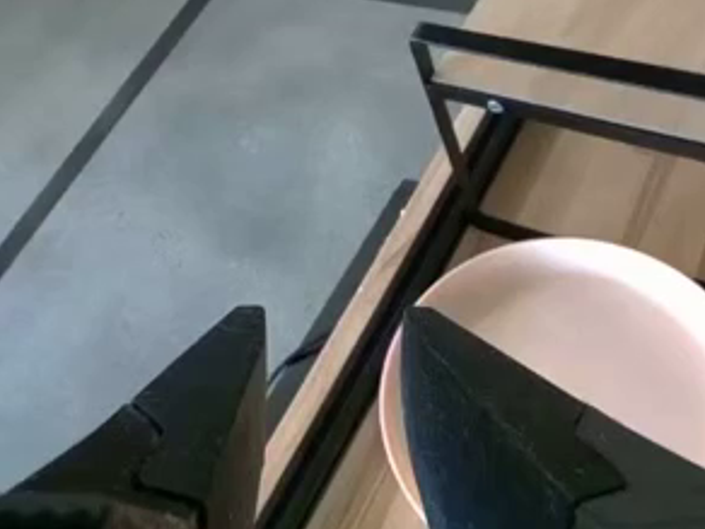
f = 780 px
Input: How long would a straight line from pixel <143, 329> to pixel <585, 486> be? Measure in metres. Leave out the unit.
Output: 1.6
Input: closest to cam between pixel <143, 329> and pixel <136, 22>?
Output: pixel <143, 329>
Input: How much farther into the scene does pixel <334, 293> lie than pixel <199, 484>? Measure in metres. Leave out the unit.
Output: 1.5
